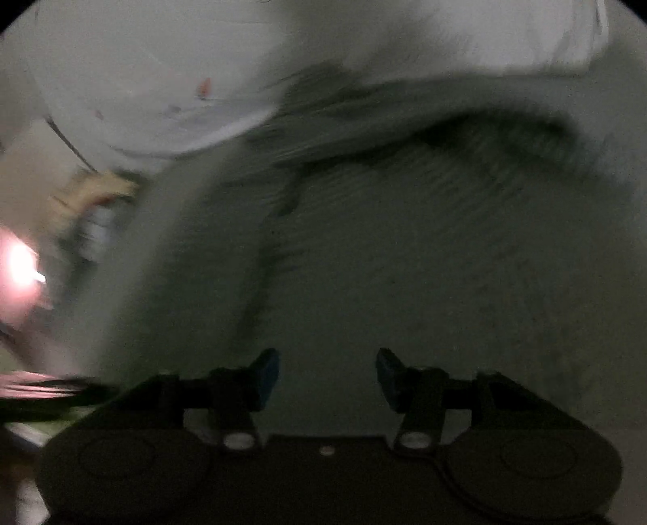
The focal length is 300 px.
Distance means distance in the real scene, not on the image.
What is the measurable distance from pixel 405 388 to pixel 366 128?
401mm

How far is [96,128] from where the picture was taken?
2.171 feet

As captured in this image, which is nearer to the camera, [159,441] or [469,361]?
[159,441]

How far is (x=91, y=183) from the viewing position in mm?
613

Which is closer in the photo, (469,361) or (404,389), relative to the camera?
(404,389)

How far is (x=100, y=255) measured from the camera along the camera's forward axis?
62.1cm

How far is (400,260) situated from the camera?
9.12 inches

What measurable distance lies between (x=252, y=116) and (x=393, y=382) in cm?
68.3

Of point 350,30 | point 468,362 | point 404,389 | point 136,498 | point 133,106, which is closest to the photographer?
point 136,498

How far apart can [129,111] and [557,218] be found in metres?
0.946

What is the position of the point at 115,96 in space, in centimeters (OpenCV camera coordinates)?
(-59.6, -51.2, 55.5)

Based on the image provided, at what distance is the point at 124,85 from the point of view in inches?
20.68

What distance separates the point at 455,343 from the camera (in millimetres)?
175

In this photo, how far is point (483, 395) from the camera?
7.3cm

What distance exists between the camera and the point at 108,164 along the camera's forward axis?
0.797 metres

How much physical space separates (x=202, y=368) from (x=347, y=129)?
37.9 centimetres

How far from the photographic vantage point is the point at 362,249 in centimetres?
25.4

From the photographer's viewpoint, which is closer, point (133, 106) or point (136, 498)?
point (136, 498)

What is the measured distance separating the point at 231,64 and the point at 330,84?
21.5 cm

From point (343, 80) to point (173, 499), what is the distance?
0.650 metres

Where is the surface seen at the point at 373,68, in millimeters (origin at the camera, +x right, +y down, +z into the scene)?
(85, -420, 482)

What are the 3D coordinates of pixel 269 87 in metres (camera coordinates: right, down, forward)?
(-0.131, -0.417, 0.541)

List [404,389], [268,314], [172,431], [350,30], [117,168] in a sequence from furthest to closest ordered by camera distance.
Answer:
1. [117,168]
2. [350,30]
3. [268,314]
4. [404,389]
5. [172,431]
